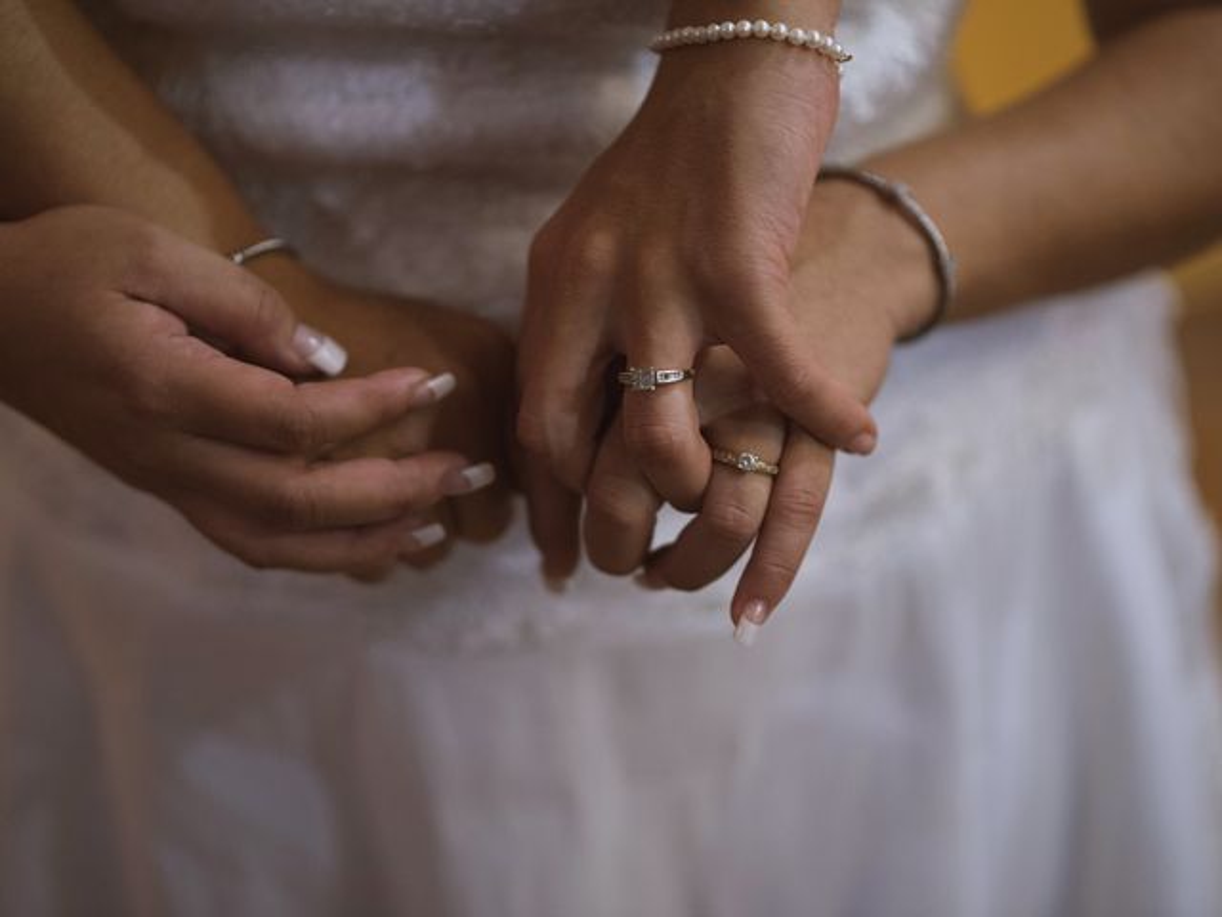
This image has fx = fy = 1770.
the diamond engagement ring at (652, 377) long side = 2.0cm
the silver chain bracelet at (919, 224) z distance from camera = 54.8cm
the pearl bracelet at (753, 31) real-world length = 5.3cm
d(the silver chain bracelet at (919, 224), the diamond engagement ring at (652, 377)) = 12.9cm
